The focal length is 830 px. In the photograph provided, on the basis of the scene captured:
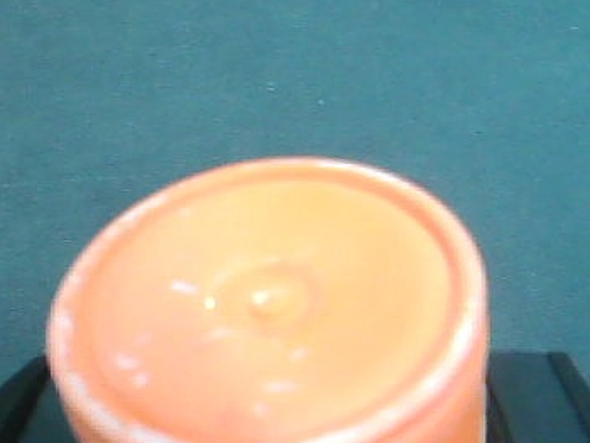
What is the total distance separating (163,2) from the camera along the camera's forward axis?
61.2cm

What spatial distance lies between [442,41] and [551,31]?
0.282ft

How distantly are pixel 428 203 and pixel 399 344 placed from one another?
0.020 meters

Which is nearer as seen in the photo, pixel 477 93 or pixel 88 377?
pixel 88 377

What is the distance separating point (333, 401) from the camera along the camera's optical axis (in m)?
0.075

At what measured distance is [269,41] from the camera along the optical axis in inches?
23.34

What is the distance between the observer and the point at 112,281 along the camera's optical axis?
8.9 centimetres

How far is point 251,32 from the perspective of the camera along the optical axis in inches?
23.49

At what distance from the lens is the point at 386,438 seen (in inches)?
2.90

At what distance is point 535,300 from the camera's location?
481mm

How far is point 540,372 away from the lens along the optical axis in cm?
10.1

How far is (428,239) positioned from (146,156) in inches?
17.89

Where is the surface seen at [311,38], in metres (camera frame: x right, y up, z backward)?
(0.012, 0.133, -0.597)

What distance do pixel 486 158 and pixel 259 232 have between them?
1.536 ft

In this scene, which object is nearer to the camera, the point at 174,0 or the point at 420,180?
the point at 420,180

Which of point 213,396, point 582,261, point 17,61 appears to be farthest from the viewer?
point 17,61

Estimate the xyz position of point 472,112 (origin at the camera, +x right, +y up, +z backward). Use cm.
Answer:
(12.1, 7.4, -56.3)

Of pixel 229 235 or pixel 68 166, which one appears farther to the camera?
pixel 68 166

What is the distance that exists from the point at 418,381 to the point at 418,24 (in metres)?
0.567

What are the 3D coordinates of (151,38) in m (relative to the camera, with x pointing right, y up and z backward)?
(-0.103, 0.132, -0.590)

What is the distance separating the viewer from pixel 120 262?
91 millimetres

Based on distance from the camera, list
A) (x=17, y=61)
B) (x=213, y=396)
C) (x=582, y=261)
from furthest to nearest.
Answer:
(x=17, y=61) → (x=582, y=261) → (x=213, y=396)

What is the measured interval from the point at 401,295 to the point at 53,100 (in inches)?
19.90
